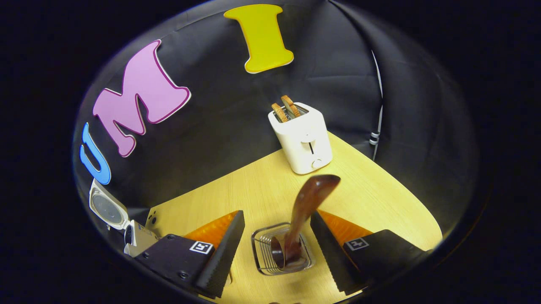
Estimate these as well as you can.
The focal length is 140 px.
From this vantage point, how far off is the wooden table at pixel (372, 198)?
22.2 cm.
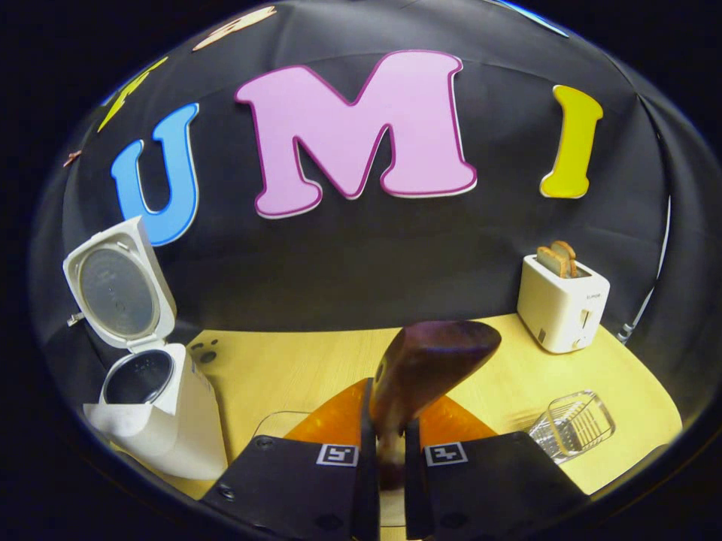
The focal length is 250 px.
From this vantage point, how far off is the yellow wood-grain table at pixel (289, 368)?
46.7 cm.
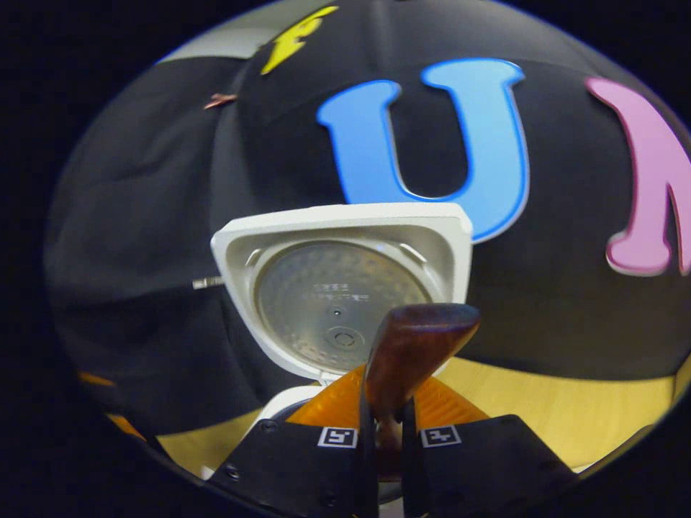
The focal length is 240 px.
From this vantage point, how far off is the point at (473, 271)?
28.1 cm.
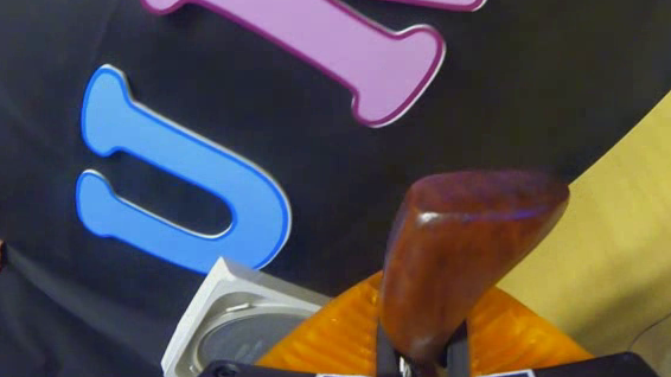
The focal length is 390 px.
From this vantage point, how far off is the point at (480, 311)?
10.9 cm.
